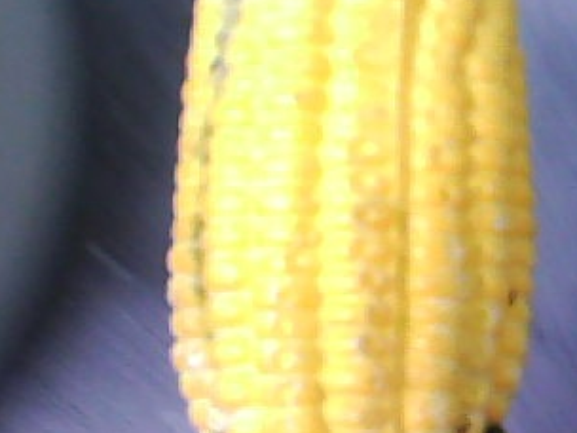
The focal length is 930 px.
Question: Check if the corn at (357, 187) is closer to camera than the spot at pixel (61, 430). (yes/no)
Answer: yes

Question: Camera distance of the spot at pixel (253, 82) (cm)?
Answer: Depth: 9.9 cm.

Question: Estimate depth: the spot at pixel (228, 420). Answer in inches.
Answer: Roughly 3.8 in from the viewpoint.

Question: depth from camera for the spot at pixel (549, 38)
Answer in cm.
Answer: 27.3 cm, roughly.

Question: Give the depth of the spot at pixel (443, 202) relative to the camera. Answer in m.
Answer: Estimated at 0.097 m.

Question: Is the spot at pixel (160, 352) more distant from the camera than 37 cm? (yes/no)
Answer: no

